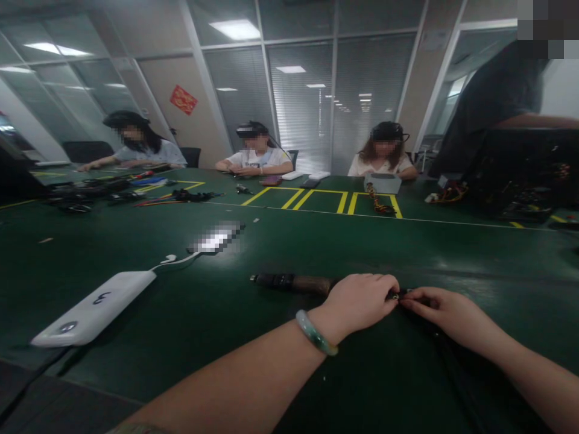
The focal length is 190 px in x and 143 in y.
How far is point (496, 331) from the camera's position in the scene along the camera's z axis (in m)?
0.20

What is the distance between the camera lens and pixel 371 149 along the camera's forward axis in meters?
1.12

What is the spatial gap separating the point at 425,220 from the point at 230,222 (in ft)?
2.07

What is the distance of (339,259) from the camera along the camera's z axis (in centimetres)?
43.9

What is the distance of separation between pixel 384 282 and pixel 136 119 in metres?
2.25

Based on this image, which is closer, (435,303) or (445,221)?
(435,303)

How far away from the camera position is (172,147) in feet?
5.81

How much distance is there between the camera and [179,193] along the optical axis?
3.065ft

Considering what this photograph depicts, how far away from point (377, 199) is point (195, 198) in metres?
0.78

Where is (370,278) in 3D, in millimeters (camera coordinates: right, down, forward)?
(137, 137, 296)

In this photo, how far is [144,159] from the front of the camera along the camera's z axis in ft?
5.83

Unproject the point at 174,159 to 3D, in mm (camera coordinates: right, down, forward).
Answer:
(-984, -681, 1824)

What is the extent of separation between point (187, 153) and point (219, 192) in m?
1.29

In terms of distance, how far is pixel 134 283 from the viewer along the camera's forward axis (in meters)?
0.41

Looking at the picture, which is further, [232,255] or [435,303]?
[232,255]

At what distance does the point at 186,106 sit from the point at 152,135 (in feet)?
6.19

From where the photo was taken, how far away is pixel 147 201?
886mm

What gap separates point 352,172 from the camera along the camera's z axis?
1.28 metres

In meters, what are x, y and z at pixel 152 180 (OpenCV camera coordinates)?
(-0.762, -0.281, 1.205)

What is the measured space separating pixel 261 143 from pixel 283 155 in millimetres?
187
